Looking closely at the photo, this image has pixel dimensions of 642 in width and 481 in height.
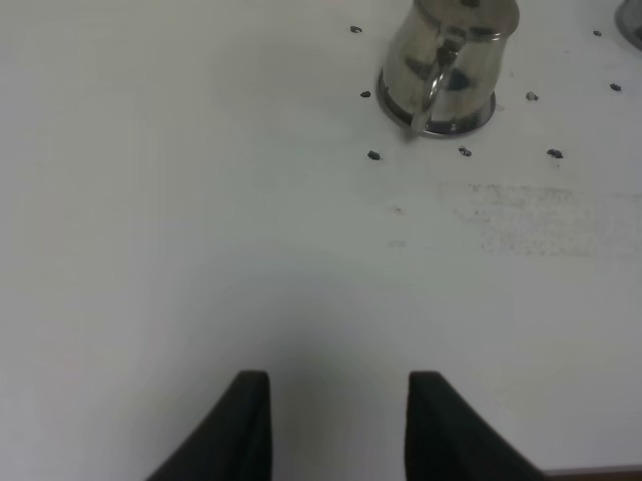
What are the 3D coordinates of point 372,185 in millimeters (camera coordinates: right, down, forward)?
(37, -38, 435)

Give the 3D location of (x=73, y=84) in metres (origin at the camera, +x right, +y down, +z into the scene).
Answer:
(-0.188, -0.118, 0.468)

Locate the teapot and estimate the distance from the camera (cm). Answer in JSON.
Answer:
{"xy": [446, 65], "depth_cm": 41.3}

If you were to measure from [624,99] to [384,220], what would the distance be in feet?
0.79

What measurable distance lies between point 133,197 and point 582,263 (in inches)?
12.00

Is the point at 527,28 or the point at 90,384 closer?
the point at 90,384

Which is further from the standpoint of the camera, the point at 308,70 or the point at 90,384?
the point at 308,70

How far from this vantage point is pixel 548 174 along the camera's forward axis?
17.68 inches

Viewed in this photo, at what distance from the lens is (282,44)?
0.51 m

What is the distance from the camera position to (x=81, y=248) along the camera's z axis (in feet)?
1.29

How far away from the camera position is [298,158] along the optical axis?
0.44 m

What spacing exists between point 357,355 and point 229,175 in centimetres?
15.9

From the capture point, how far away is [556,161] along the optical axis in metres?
0.46

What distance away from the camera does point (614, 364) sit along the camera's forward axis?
372 mm

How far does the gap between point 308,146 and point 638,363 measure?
0.852 ft

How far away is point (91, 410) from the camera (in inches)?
13.37

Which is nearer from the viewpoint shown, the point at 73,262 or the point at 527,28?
the point at 73,262

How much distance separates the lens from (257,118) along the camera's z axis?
0.46 meters
